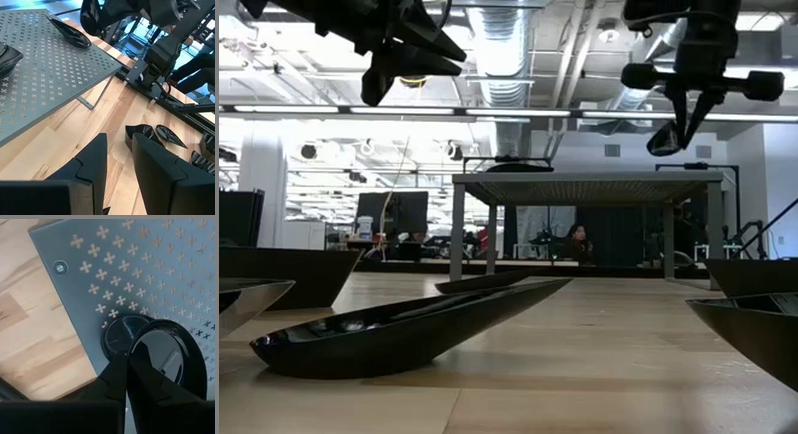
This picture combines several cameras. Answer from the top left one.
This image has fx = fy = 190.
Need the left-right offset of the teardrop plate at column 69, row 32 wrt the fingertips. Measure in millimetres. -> Left by 75 millimetres
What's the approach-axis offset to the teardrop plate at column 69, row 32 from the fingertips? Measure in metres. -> 0.294 metres
